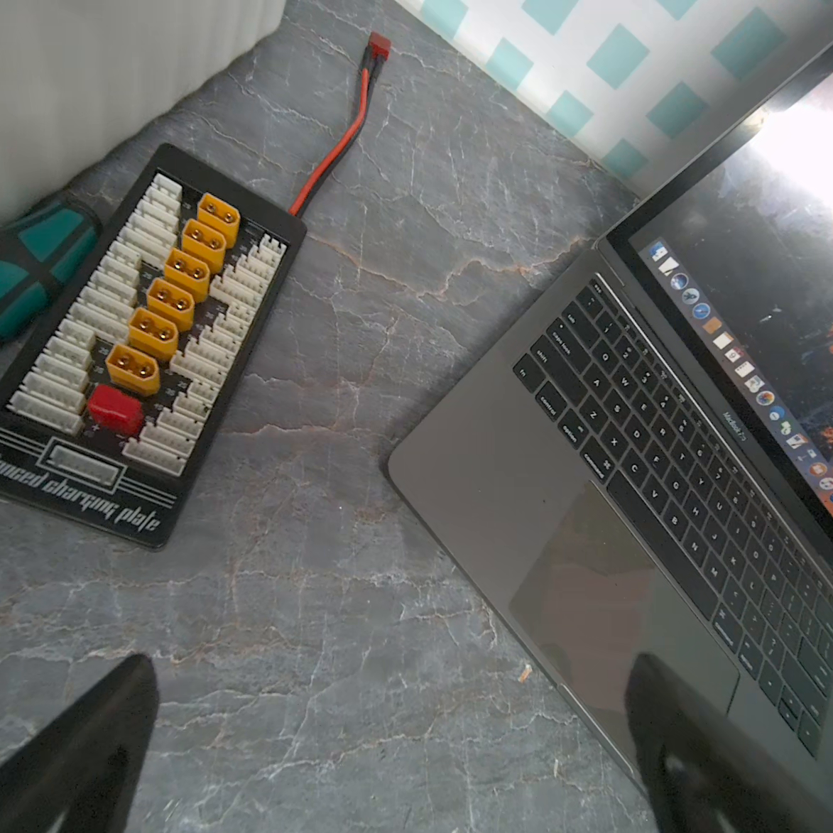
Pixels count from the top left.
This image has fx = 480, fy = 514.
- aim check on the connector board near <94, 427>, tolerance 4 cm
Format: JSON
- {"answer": false}
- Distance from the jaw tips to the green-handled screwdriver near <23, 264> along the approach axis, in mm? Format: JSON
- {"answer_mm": 101}
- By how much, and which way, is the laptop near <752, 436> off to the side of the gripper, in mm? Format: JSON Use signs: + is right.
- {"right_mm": 243}
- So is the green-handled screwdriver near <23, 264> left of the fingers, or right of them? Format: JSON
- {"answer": "left"}
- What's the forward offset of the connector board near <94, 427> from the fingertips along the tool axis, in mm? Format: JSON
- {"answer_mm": 80}
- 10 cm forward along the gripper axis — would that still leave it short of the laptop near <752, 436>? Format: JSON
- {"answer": true}
